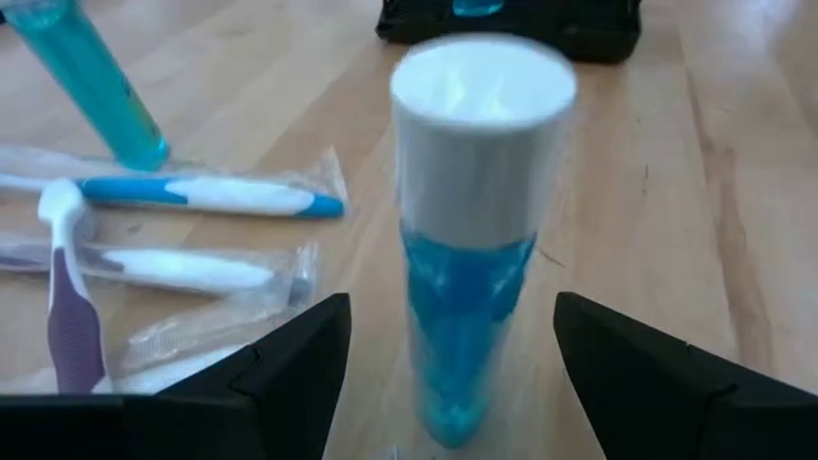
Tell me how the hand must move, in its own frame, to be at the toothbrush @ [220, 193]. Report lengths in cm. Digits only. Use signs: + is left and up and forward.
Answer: [8.6, 1.5, 6.0]
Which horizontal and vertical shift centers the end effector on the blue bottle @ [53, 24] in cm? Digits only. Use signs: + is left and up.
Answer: [13.6, 7.5]
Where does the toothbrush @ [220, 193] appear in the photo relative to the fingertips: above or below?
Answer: above
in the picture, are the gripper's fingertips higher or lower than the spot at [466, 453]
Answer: higher
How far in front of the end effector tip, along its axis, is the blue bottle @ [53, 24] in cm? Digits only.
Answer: 6.3
